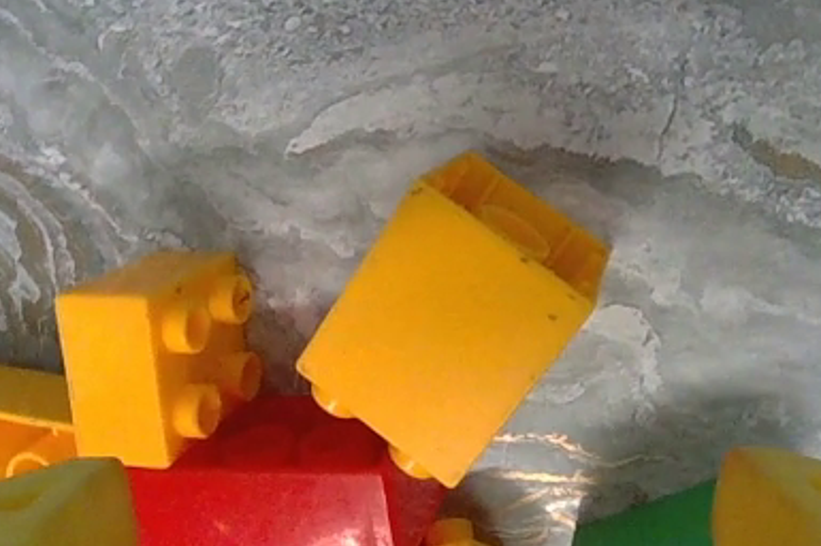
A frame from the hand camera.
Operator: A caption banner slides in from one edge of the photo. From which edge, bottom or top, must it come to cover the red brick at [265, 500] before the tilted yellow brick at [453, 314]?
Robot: bottom
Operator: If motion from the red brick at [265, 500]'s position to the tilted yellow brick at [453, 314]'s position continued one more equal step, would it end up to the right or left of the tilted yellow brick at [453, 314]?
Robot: right
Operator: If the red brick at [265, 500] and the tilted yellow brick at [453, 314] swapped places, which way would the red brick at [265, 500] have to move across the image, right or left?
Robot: right
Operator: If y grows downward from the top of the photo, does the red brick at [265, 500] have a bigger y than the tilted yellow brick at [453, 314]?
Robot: yes
